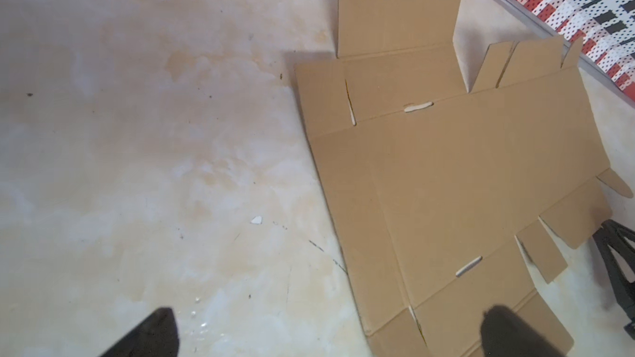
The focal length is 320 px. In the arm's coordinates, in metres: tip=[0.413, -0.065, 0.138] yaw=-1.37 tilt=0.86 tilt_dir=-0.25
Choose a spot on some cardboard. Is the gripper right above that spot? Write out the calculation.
Cardboard: pixel (447, 167)
Going straight down, the gripper lands at: (237, 284)
Gap right in the picture ≈ 0.193 m
Gap up in the picture ≈ 0.089 m
Picture right, in the arm's axes = (cos(yaw), sin(yaw)) = (cos(-1.37), sin(-1.37)) = (0.199, -0.980)
Picture up, in the arm's axes = (-sin(yaw), cos(yaw)) = (0.980, 0.199)
Move = gap right × picture right + gap up × picture up = 0.193 × (0.199, -0.980) + 0.089 × (0.980, 0.199) = (0.126, -0.171) m
Target = tip + move = (0.413, -0.065) + (0.126, -0.171) = (0.539, -0.236) m
Length of the move = √(0.126² + (-0.171)²) = 0.212 m
Lined up (within 0.02 m)? 0.212 ≥ 0.02, so no
